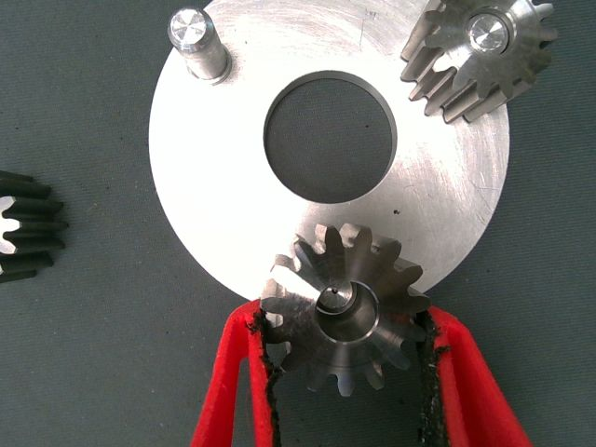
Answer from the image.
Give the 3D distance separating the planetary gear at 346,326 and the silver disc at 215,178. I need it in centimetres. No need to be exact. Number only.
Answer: 8
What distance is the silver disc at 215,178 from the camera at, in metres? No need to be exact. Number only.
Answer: 0.14
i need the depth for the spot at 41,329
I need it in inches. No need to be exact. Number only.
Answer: 6
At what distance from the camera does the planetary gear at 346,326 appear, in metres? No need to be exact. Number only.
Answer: 0.09
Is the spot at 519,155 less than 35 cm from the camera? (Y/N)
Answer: Y.
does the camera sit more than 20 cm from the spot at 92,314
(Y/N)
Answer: N.
